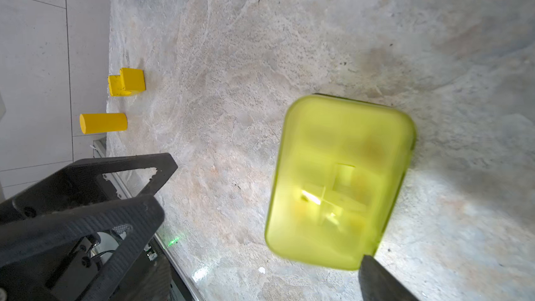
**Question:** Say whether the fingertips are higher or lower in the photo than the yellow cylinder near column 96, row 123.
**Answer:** lower

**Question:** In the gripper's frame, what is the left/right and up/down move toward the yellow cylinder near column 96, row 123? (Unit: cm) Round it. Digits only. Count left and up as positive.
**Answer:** 28, -4

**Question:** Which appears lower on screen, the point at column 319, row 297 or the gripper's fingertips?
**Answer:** the point at column 319, row 297

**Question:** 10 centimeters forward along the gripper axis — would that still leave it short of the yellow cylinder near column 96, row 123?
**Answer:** yes

